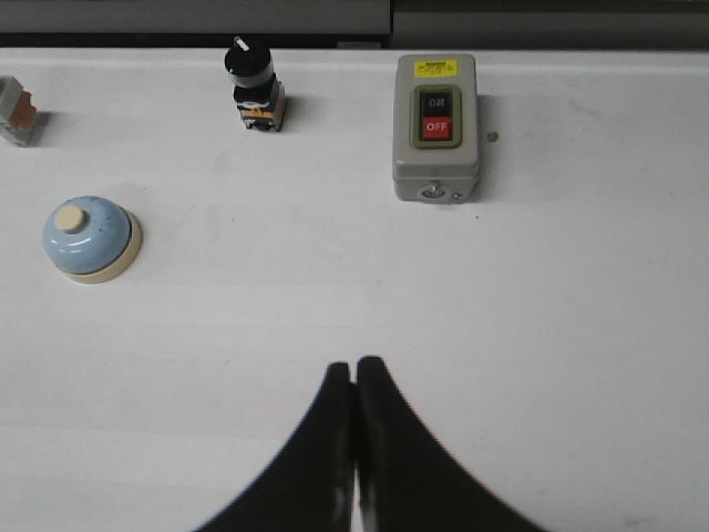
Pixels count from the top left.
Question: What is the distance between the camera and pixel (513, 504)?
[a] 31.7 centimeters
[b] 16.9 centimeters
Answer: a

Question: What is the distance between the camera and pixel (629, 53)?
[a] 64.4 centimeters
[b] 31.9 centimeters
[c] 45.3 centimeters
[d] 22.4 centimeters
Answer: c

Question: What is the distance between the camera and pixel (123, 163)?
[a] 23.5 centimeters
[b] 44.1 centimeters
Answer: b

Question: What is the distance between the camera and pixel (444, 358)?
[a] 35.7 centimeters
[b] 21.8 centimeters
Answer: a

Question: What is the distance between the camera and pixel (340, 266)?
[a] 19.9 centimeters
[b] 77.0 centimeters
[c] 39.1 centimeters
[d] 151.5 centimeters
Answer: c

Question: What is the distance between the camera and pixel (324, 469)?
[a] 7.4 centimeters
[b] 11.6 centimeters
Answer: a

